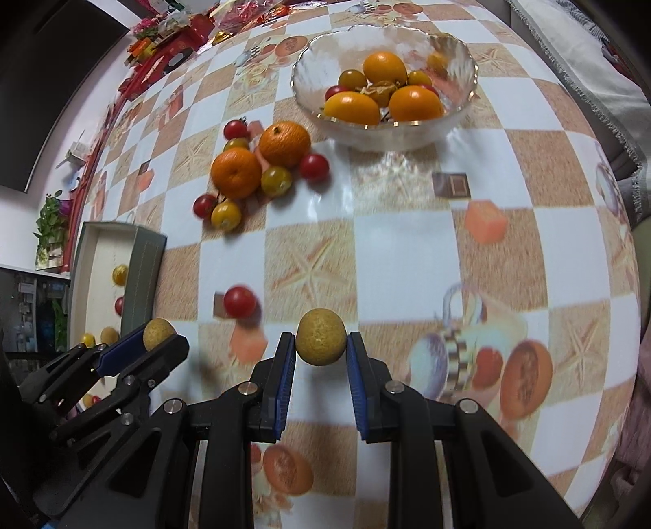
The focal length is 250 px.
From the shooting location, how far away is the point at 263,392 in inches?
3.04

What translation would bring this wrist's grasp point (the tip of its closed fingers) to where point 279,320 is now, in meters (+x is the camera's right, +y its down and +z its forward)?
(-0.027, -0.009, 0.032)

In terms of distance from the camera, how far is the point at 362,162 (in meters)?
0.16

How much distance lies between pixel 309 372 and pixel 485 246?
13.5cm

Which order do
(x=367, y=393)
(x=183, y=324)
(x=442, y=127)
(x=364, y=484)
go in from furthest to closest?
(x=183, y=324) > (x=364, y=484) > (x=442, y=127) > (x=367, y=393)

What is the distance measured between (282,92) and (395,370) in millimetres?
252

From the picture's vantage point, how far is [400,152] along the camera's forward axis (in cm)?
15.0

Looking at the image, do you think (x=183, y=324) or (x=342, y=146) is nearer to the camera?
(x=342, y=146)

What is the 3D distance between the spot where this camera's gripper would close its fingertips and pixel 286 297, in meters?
0.05

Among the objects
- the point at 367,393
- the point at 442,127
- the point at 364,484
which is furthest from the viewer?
the point at 364,484

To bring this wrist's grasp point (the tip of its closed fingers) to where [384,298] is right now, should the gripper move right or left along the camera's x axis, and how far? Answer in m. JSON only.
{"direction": "right", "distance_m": 0.037}

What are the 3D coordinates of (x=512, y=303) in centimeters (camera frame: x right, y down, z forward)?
(11.5, 1.5, 11.7)

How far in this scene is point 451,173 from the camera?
0.14 metres

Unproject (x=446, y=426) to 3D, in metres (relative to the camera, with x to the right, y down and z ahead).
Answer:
(0.041, 0.048, 0.063)

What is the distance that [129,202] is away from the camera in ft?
0.82

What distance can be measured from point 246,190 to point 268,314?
0.09 meters

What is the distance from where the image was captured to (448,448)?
2.40 inches

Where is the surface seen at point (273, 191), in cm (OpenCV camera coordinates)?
(-3.1, -5.8, 16.0)

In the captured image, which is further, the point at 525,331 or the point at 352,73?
the point at 352,73

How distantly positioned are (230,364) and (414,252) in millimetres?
148

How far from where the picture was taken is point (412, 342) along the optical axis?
0.13 m

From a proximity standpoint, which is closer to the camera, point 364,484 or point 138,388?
point 138,388

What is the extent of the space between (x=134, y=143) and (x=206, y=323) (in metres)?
0.35

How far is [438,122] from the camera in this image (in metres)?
0.10

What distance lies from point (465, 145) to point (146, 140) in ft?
1.31

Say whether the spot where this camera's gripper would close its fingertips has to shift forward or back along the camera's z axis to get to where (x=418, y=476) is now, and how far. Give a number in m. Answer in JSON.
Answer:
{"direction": "back", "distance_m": 0.087}

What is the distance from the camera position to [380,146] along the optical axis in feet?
0.42
